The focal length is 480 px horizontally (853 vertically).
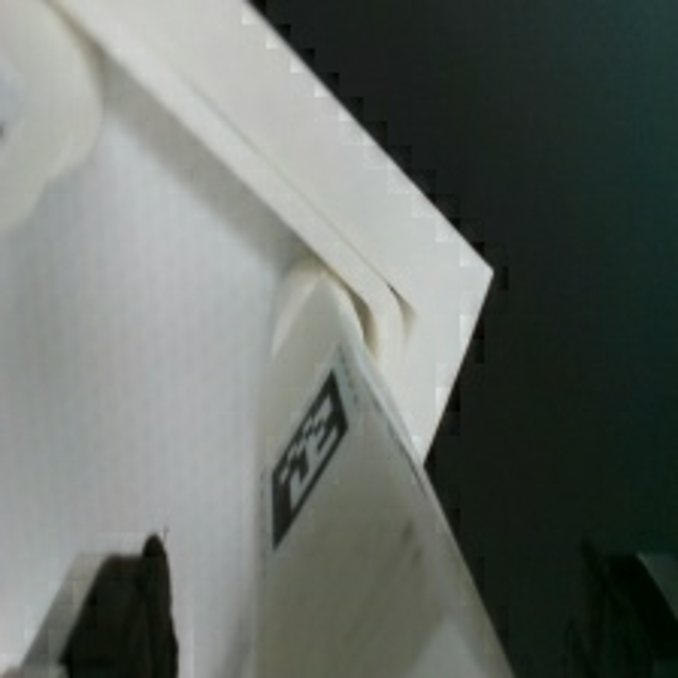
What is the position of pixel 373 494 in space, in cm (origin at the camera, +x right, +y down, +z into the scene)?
(0.5, 1.4, 7.6)

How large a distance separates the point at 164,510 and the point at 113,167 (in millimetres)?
79

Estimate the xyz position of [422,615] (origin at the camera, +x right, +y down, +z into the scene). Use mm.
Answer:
(9, 19, 57)

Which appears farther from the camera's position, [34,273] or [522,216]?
[522,216]

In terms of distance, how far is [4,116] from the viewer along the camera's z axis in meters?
0.106

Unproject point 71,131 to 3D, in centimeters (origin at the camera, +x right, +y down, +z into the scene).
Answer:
(-8.2, -3.4, 14.5)

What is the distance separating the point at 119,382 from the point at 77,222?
37 mm

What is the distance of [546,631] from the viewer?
9.22 inches

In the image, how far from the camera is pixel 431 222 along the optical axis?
0.162m

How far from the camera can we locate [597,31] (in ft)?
0.620

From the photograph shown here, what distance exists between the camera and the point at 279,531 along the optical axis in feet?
0.318

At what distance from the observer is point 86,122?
0.508 ft

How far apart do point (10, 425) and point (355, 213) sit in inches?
5.52

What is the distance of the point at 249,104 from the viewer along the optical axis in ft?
0.487

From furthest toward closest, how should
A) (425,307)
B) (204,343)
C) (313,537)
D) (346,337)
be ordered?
(204,343)
(425,307)
(346,337)
(313,537)

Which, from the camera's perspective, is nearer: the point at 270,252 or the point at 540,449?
the point at 270,252

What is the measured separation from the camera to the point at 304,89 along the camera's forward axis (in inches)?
5.90

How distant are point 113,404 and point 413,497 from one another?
0.153 metres

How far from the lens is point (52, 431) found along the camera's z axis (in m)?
0.186

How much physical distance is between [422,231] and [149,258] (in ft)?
0.332

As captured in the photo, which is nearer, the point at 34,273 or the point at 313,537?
the point at 313,537

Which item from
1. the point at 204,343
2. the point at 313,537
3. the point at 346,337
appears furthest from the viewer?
the point at 204,343

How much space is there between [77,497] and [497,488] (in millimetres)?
178
